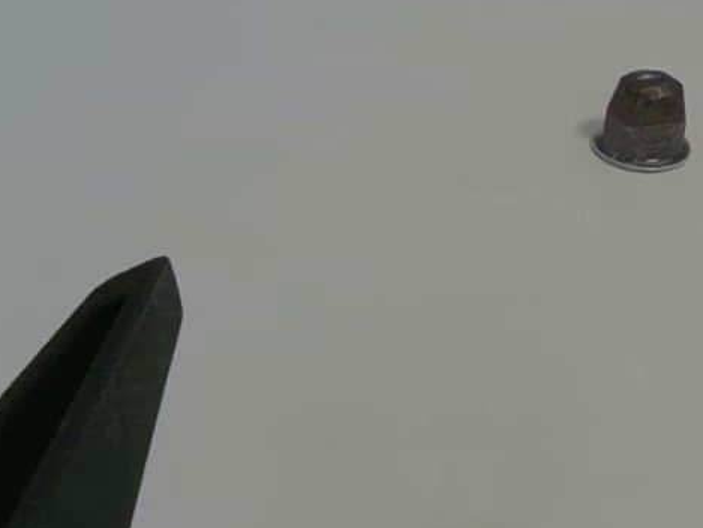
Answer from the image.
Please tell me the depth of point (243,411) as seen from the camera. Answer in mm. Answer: 264 mm.
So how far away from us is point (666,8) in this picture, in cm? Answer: 46.2 cm.
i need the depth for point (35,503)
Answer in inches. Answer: 3.3 in.
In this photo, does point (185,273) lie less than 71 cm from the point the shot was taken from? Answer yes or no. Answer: Yes.
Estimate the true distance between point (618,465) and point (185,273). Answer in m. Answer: 0.149 m.
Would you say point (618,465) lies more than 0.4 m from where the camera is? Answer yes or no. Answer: No.
